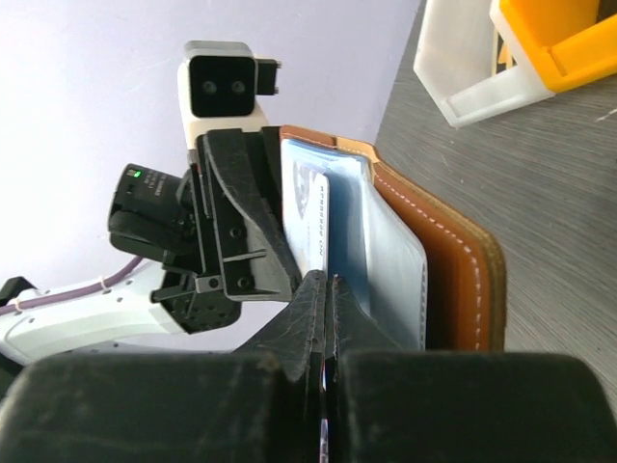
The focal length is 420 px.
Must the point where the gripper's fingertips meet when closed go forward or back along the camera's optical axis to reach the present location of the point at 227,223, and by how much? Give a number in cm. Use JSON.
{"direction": "forward", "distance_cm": 9.6}

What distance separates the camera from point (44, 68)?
0.641 meters

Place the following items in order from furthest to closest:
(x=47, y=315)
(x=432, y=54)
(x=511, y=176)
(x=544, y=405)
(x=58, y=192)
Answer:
(x=58, y=192), (x=47, y=315), (x=432, y=54), (x=511, y=176), (x=544, y=405)

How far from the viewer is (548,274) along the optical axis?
10.64 inches

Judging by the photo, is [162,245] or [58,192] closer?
[162,245]

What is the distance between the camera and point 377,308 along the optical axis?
4.87 inches

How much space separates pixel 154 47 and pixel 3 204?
1.192ft

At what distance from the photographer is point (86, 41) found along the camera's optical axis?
24.89 inches

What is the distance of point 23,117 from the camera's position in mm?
665

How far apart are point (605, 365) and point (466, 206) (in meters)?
0.191

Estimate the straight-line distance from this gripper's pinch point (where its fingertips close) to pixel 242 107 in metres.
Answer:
0.169

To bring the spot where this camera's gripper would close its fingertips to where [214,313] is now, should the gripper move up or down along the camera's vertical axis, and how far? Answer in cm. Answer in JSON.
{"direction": "down", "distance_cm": 5.4}

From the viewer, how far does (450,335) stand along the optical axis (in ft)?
0.343

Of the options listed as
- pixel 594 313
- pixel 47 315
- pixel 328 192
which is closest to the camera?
pixel 328 192

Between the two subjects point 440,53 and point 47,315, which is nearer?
point 440,53

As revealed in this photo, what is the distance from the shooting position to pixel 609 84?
250 mm

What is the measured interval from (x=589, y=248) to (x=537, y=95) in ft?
0.353

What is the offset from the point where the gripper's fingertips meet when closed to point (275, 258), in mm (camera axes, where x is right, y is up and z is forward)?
(-22, 5, 45)

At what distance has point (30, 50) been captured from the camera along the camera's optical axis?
2.067ft

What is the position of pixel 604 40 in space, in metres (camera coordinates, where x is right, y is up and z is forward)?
(0.158, 0.101, 0.210)

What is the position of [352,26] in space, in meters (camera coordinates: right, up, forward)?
(0.071, 0.326, 0.659)

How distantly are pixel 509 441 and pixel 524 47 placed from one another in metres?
0.284

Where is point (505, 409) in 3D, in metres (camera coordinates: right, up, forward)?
(0.015, -0.014, 0.030)

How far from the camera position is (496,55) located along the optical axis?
34.7 cm

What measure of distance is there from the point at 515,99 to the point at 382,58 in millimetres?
437

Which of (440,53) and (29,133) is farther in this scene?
(29,133)

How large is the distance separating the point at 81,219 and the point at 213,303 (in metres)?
0.490
